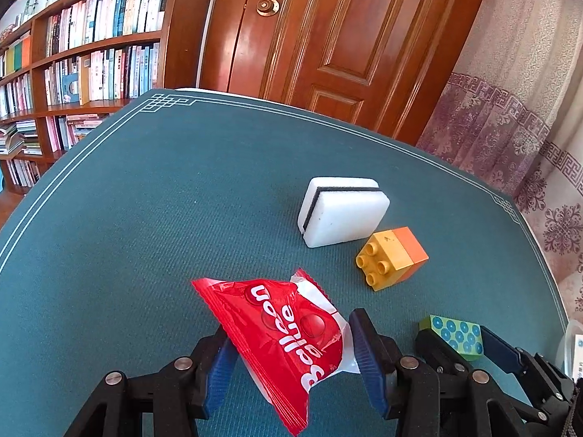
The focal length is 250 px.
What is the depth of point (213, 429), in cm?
10.0
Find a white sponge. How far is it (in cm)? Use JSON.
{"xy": [340, 209], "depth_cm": 16.6}
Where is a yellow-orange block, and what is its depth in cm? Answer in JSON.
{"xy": [390, 255], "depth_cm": 16.2}
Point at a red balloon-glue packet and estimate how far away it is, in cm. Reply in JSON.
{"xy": [293, 340], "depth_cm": 9.4}
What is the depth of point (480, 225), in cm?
29.3
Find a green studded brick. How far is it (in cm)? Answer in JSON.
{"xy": [463, 336], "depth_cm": 15.3}
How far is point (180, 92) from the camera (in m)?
0.326
